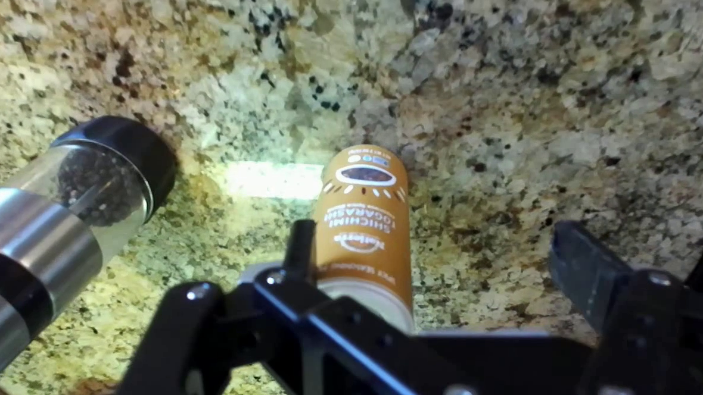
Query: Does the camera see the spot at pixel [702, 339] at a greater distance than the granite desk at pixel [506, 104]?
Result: Nope
